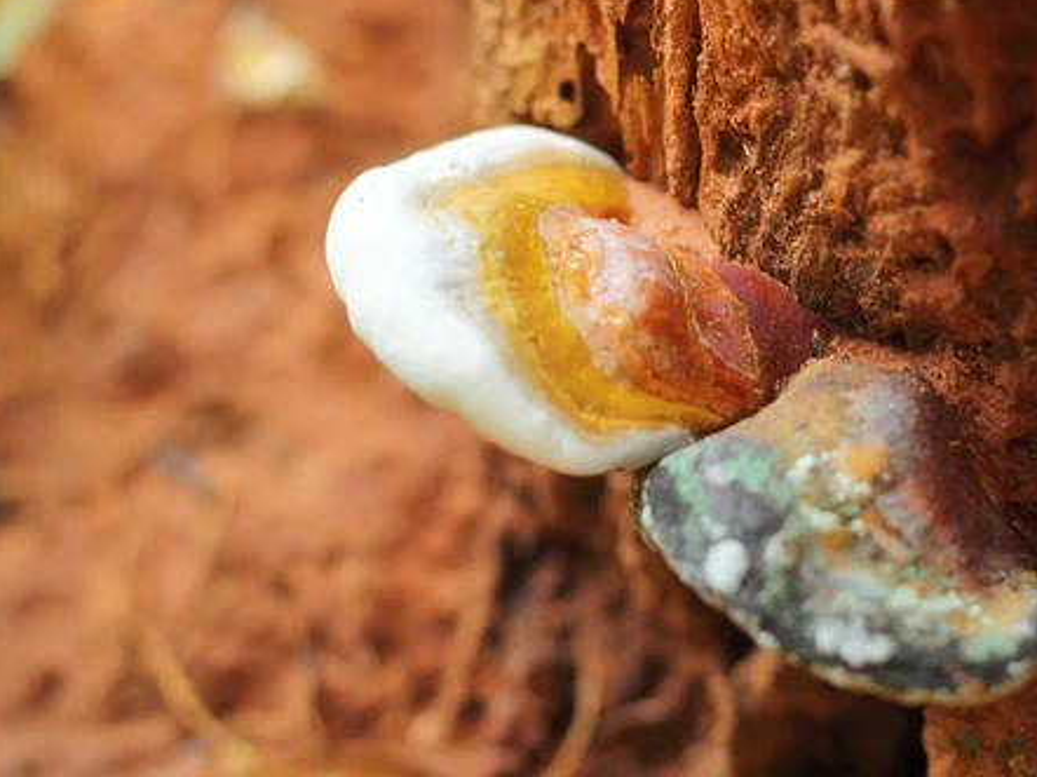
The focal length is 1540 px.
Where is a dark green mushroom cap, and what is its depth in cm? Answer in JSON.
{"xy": [857, 538], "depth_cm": 18.7}
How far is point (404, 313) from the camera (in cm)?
19.0
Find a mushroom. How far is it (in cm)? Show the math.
Pixel: (552, 301)
Endpoints: (331, 217), (773, 395)
Span in pixels = √((773 - 331)² + (395 - 217)²) = 476 px
Actual span ≈ 6.2 cm
Distance = focal length · actual span / span in pixels = 1540 · 6.2 / 476 = 20.1 cm
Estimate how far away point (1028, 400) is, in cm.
21.1
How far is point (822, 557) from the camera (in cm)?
18.4
